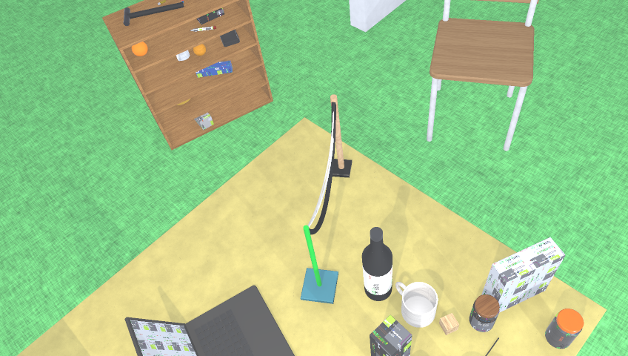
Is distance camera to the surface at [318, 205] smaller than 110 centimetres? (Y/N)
N
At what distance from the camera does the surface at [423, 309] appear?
137 centimetres
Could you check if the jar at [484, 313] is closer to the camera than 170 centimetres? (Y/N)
Y
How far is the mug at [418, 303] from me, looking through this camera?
138 centimetres
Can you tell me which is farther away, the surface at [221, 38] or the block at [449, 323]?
the surface at [221, 38]
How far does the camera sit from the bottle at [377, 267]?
125 centimetres
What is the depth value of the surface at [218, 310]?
143 centimetres
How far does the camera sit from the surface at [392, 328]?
115 centimetres
